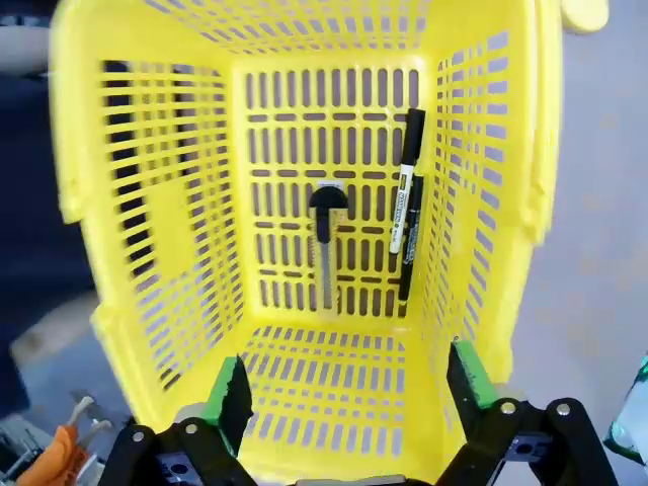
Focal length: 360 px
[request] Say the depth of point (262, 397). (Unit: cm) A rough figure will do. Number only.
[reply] 32
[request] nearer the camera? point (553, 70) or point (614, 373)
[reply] point (553, 70)
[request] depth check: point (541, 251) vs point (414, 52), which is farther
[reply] point (541, 251)
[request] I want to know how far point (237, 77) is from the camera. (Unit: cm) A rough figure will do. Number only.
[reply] 32
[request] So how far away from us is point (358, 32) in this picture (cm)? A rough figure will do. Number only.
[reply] 24
